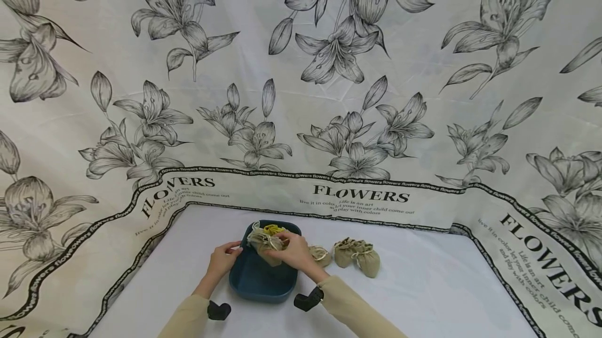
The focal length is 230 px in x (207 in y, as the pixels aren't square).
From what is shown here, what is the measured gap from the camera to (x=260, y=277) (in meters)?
0.611

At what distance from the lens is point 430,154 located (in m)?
0.592

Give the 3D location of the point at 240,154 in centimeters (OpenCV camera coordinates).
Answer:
(-14.6, -4.7, 64.5)

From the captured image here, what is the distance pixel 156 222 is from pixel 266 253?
36.8 centimetres

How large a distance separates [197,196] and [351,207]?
53.0 cm

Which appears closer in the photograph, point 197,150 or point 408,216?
point 197,150

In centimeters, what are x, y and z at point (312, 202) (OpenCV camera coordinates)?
(6.9, 12.6, 75.5)

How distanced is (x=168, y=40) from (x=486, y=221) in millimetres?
1013

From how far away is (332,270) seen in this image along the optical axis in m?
0.635

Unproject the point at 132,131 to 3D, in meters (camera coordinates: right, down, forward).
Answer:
(-0.389, -0.102, 0.554)

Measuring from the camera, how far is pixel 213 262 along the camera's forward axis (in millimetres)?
538

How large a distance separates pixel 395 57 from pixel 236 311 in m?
0.715

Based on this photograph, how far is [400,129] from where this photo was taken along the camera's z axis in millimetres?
560

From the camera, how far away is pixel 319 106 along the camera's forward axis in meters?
0.533

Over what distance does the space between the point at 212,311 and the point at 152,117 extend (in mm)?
503

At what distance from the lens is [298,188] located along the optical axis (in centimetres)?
72.0

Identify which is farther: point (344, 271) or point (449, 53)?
point (344, 271)

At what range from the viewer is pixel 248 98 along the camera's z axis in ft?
1.796

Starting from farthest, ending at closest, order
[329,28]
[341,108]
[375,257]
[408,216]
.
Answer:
[408,216], [375,257], [341,108], [329,28]

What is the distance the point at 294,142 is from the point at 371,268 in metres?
0.432

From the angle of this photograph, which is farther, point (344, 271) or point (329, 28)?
point (344, 271)

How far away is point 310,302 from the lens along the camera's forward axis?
44.5 centimetres

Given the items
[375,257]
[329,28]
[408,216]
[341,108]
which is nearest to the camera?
[329,28]
